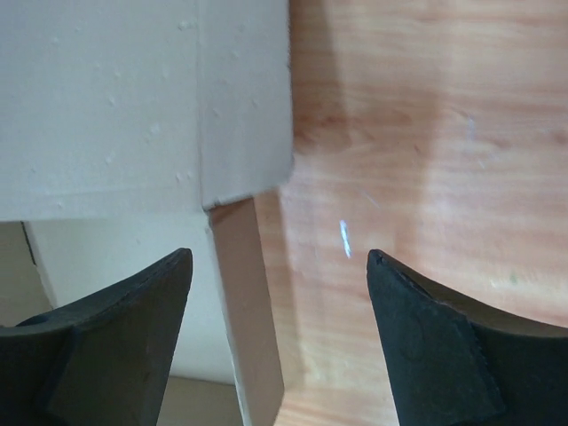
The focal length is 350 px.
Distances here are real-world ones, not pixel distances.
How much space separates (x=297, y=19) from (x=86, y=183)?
17.3 cm

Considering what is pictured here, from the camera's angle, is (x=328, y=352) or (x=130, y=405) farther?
(x=328, y=352)

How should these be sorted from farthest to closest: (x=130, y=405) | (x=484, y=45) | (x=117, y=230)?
(x=117, y=230) > (x=484, y=45) > (x=130, y=405)

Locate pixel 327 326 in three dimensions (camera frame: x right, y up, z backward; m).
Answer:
(0.036, -0.090, -0.270)

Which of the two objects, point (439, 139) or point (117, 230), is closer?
point (439, 139)

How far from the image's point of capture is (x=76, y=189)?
23.4 centimetres

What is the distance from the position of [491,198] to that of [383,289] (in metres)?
0.123

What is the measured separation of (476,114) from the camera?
193 mm

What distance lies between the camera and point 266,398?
0.267 m

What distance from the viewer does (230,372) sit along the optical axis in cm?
31.3

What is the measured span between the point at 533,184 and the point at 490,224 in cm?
3.2

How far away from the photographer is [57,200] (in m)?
0.242

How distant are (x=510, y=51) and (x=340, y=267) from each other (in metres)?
0.163

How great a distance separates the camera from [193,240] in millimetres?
281

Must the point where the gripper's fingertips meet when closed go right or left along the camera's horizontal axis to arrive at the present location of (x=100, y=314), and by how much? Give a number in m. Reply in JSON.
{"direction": "left", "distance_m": 0.036}

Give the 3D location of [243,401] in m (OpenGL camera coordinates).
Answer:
(-0.026, -0.131, -0.236)

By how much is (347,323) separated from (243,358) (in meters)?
0.083

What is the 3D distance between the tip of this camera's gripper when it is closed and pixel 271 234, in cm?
11.0

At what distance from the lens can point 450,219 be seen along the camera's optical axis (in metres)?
0.216

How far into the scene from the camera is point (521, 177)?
19.6 cm

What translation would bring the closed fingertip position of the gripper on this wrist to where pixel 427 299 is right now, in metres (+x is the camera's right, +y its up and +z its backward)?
(0.045, -0.004, 0.058)

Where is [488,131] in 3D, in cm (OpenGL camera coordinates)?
(11.8, 4.5, -19.4)

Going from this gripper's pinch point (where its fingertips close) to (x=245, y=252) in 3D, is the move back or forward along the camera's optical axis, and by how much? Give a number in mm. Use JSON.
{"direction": "forward", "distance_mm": 92}

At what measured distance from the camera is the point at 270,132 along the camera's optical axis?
182 millimetres

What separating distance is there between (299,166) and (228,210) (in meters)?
0.057

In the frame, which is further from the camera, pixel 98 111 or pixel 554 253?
pixel 98 111

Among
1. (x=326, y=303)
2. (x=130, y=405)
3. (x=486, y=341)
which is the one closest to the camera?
(x=486, y=341)
